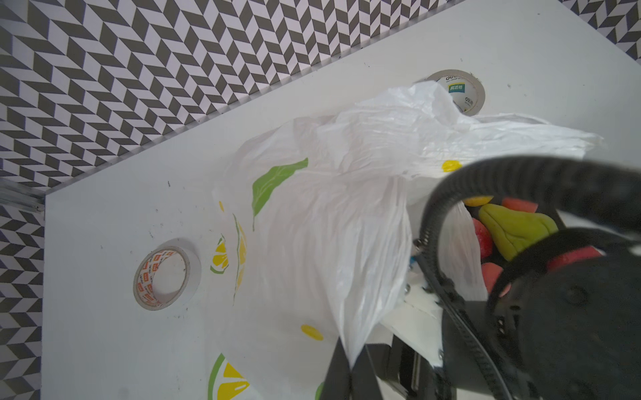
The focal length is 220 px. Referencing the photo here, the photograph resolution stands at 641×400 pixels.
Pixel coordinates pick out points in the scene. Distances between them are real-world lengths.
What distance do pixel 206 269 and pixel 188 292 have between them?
0.127 ft

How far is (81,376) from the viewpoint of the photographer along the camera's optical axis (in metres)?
0.33

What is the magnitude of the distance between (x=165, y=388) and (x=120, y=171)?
0.39m

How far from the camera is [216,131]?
45.8 centimetres

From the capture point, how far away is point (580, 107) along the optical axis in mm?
401

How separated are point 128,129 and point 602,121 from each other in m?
0.88

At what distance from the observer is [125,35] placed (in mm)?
347

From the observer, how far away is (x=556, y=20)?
472mm

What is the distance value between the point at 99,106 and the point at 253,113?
0.26 metres

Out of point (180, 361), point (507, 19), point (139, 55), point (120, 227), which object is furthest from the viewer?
point (507, 19)

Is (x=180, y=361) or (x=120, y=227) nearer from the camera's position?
(x=180, y=361)

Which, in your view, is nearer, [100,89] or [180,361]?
[180,361]

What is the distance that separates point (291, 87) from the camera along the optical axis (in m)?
0.48

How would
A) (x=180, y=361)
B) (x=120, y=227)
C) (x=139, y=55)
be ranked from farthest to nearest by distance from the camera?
(x=120, y=227), (x=139, y=55), (x=180, y=361)

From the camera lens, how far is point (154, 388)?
0.32 metres

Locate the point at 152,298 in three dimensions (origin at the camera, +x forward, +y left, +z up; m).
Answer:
(0.351, 0.299, -0.121)

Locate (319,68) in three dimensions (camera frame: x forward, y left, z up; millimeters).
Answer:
(505, 51, 313)

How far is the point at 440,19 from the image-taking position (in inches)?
19.83

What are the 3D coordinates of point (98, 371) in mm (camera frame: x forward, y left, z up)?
(334, 367, -215)

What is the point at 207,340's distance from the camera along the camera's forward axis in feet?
1.08

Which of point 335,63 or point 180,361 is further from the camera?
point 335,63

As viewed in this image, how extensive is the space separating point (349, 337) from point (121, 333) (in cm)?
45.4

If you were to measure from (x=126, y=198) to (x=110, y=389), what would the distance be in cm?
29.4
